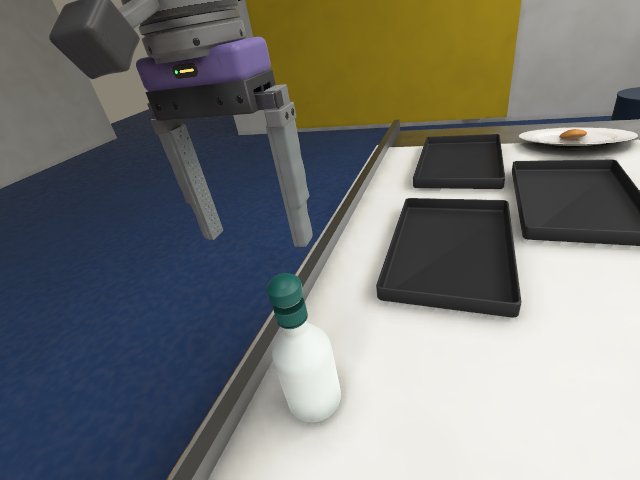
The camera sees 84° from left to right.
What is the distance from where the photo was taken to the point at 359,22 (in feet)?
12.20

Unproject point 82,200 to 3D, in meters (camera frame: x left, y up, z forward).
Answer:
(2.549, 0.424, 3.790)

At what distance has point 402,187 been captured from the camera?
2.883 feet

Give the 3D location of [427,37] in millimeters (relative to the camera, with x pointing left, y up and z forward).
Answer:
(-1091, 2056, 3585)

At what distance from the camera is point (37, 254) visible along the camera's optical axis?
9.458 feet

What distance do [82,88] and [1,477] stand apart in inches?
232.97

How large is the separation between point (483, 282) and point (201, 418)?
1.31 metres

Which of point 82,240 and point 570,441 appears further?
point 82,240

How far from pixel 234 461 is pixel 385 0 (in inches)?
164.30

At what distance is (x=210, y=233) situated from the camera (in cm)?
31.6

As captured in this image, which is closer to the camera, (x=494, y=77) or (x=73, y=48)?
(x=73, y=48)

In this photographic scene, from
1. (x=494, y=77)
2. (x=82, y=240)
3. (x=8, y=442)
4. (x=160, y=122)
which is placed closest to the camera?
(x=160, y=122)

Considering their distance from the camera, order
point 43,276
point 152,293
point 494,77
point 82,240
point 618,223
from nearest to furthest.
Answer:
1. point 618,223
2. point 152,293
3. point 43,276
4. point 82,240
5. point 494,77

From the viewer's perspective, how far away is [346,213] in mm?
763

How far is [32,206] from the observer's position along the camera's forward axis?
12.732 feet

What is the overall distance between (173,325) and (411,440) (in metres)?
1.79

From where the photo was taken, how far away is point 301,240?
0.927ft

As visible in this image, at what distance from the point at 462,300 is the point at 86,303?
7.881 feet

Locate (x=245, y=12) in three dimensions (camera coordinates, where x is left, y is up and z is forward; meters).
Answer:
(0.860, 2.626, 4.076)

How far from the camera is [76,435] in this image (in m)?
1.45

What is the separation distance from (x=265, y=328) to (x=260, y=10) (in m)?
4.46

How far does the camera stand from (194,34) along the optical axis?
0.20 meters
